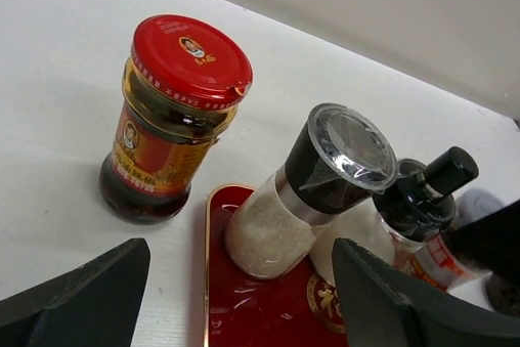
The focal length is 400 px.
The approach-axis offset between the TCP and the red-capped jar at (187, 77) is 9.0 centimetres.
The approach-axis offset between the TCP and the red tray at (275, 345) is 2.1 centimetres.
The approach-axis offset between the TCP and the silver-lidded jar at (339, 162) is 7.1 centimetres.
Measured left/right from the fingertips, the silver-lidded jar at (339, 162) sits 5.2 centimetres to the right.
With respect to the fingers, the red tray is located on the right.
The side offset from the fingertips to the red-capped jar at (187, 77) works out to 2.6 centimetres to the left.
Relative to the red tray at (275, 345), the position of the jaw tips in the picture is higher.
